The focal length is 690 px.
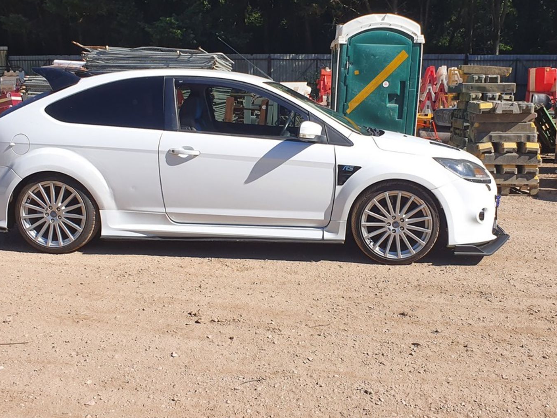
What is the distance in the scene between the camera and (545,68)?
61.5 ft

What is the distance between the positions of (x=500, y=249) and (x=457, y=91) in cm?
464

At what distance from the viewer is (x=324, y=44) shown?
36.2m

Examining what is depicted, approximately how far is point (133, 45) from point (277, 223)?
94.2 feet

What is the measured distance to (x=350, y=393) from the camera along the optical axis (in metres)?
3.74

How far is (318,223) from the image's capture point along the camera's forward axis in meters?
6.10

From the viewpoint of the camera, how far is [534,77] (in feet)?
61.5

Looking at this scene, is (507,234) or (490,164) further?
(490,164)

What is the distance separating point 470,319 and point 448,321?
0.17 meters

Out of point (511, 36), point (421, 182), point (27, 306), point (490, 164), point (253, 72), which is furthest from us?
point (511, 36)

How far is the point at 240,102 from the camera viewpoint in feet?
22.7

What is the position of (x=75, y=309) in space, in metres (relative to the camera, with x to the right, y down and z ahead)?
(-1.46, 0.72, 4.91)

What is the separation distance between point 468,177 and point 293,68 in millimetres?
25734

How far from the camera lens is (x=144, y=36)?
3257cm

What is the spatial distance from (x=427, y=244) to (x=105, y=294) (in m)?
2.78

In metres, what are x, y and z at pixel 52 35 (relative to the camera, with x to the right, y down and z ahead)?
(-12.06, -9.24, 36.53)

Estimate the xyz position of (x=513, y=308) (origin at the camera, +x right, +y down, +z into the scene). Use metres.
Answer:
(1.73, 0.73, 5.11)

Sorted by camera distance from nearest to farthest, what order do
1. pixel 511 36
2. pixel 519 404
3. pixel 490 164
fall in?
1. pixel 519 404
2. pixel 490 164
3. pixel 511 36

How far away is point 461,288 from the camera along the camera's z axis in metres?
5.54

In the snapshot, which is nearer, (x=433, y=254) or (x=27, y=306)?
(x=27, y=306)

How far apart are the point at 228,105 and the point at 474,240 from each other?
2736 millimetres

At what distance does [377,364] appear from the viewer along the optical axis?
13.5ft

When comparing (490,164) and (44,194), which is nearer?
(44,194)
